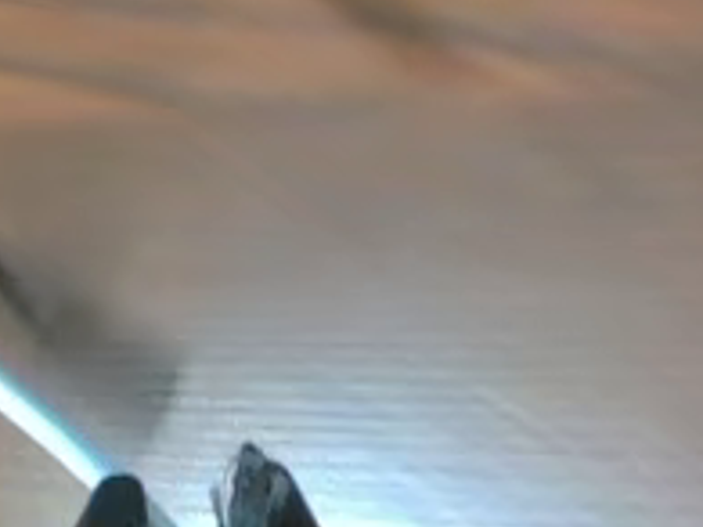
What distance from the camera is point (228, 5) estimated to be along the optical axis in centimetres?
26.1

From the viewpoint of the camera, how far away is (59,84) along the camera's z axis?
269 millimetres

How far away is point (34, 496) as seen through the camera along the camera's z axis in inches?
11.01

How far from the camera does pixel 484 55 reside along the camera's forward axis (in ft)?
0.826

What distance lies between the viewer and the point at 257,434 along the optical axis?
268 millimetres

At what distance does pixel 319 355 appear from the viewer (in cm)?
26.4

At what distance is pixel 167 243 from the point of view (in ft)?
0.879

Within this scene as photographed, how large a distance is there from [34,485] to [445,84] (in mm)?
136

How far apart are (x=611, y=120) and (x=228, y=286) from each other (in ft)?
0.293

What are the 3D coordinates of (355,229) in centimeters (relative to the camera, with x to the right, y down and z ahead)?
(0.0, -0.8, 26.0)

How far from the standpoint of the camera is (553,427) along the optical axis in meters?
0.257

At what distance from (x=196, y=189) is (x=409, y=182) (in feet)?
0.158

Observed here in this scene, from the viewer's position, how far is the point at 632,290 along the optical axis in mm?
251

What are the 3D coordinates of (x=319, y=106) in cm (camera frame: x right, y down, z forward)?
(-0.8, -3.5, 25.9)

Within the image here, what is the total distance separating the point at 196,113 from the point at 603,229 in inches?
3.59

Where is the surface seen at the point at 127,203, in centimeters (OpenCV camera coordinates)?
(-5.3, -1.4, 26.9)
